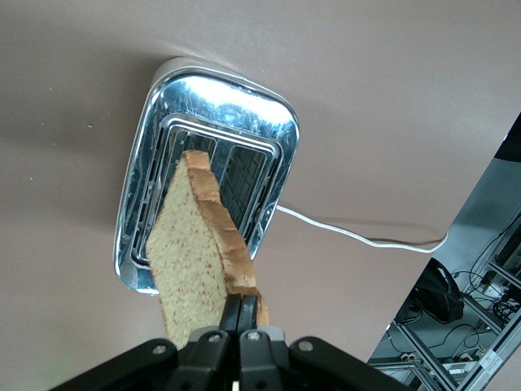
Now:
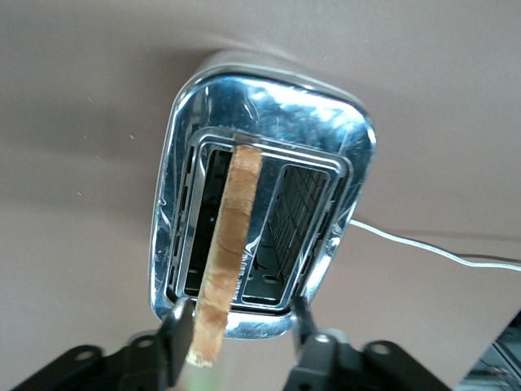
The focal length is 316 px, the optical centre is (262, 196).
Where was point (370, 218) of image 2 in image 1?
[297, 206]
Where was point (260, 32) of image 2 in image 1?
[210, 46]
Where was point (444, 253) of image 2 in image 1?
[357, 236]
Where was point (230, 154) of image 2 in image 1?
[192, 135]
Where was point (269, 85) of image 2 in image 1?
[223, 85]
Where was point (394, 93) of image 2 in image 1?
[316, 103]
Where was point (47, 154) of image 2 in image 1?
[0, 138]
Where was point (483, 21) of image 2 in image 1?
[378, 55]
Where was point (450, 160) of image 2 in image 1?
[359, 159]
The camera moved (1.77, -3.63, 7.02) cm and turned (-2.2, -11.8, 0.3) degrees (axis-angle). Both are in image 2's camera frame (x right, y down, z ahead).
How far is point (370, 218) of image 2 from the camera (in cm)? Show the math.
Match in image 1: (297, 206)
Lens distortion: small
With the camera's turn undone = (297, 206) rotated by (2.2, 11.8, -0.3) degrees = (365, 194)
Disparity in y = 194 − 218 = -24 px
Pixels from centre = 194 − 196 = -2 px
Depth = (focal length × move down − pixels from centre × move ahead) / disparity = (316 × (-3.63) − (-2) × 7.02) / (-24) = (-1147.08 − (-14.04)) / (-24) = -1133.04 / (-24) = 47.2 cm
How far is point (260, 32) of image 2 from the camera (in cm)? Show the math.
Match in image 1: (210, 46)
Lens distortion: small
With the camera's turn undone = (210, 46) rotated by (2.2, 11.8, -0.3) degrees = (274, 33)
Disparity in x = 274 − 260 = 14 px
Pixels from centre = 274 − 262 = 12 px
Depth = (focal length × move right − pixels from centre × move ahead) / disparity = (316 × 1.77 − 12 × 7.02) / 14 = (559.32 − 84.24) / 14 = 475.08 / 14 = 33.9 cm
